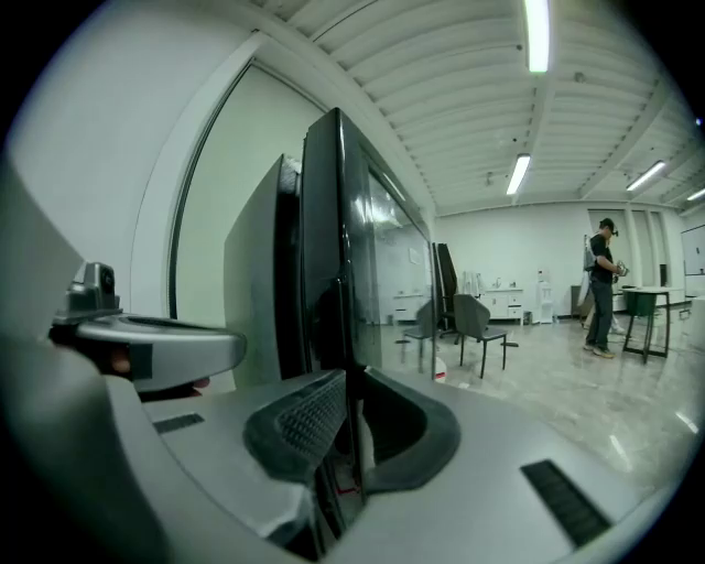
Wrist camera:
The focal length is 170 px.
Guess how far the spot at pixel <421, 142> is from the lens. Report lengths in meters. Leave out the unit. 1.92
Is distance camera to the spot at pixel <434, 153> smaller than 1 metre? no
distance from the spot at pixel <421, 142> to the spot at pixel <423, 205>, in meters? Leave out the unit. 1.53
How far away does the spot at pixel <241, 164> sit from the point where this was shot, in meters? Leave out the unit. 0.67
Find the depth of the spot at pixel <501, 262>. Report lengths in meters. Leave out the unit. 3.12
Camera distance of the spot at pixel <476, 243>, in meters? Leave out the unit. 3.47
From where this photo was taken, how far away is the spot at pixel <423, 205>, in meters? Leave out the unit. 3.32
